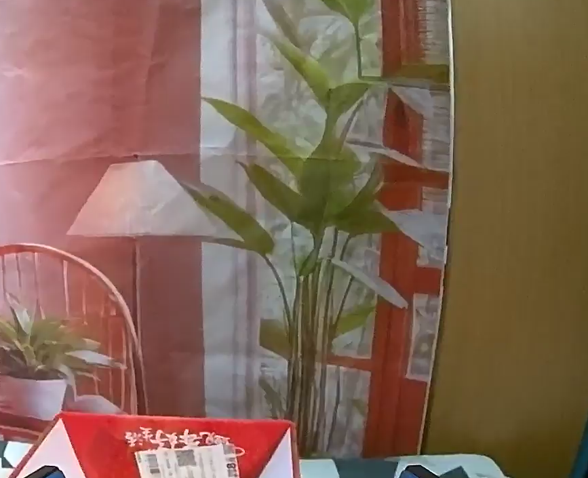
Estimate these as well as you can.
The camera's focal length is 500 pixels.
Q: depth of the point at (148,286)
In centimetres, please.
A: 82 centimetres
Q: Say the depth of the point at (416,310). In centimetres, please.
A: 83 centimetres
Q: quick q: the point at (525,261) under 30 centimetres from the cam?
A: nope
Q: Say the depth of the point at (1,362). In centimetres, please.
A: 83 centimetres
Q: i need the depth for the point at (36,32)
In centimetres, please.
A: 75 centimetres
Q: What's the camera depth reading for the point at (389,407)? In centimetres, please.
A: 85 centimetres
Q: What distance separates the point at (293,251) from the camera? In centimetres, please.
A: 82 centimetres
